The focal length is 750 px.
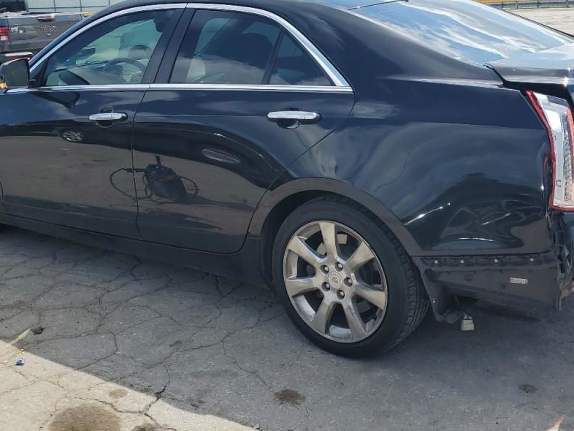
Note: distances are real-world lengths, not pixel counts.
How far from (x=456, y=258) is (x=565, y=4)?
39.3 meters

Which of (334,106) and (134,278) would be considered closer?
(334,106)

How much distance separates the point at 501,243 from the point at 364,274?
686 mm

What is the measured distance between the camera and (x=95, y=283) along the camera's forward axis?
467cm

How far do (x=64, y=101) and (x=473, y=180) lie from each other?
8.43 ft

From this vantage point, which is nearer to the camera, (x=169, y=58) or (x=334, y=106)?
(x=334, y=106)

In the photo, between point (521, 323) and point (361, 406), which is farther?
point (521, 323)

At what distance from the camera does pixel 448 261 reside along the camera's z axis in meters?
3.13

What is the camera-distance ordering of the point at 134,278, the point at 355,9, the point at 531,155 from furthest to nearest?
the point at 134,278 → the point at 355,9 → the point at 531,155

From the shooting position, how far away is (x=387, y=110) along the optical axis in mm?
3233

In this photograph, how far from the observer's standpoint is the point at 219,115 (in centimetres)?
372

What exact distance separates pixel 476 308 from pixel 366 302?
0.87 m

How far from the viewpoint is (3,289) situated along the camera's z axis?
463cm

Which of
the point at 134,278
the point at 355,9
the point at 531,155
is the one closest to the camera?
the point at 531,155

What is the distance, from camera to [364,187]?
322 centimetres

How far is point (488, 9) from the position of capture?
170 inches

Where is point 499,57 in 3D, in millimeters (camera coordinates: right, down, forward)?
(973, -725, 3411)

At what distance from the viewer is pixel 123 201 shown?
13.9 ft

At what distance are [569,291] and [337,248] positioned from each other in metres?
1.00

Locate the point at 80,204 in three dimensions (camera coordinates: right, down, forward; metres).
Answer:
(-1.22, -0.06, 4.48)

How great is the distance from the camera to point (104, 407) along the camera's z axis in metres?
3.33

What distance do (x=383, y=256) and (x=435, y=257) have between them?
238 mm

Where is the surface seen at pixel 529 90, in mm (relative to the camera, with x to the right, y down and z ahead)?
(975, -500, 2998)
